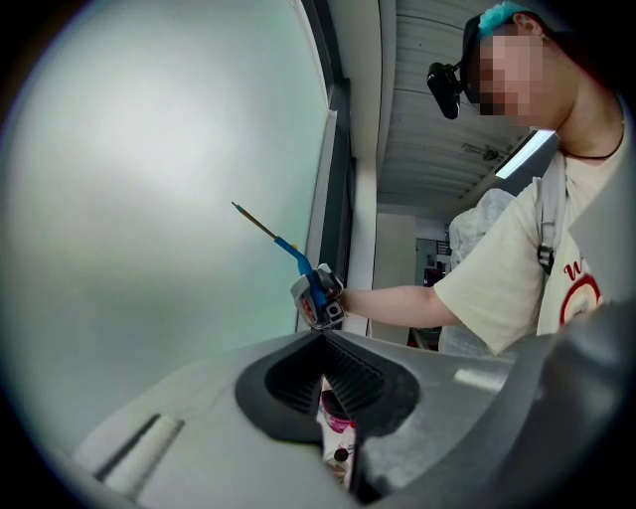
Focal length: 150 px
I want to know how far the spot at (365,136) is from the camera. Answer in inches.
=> The camera is 49.4 in from the spot at (365,136).
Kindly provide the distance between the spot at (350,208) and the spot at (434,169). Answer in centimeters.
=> Estimated: 163.4 cm.
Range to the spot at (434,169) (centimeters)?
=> It's about 169.8 cm away.
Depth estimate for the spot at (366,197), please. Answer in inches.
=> I'd say 58.8 in.
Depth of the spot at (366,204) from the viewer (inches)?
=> 58.3 in, roughly.
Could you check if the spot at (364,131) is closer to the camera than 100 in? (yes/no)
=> yes
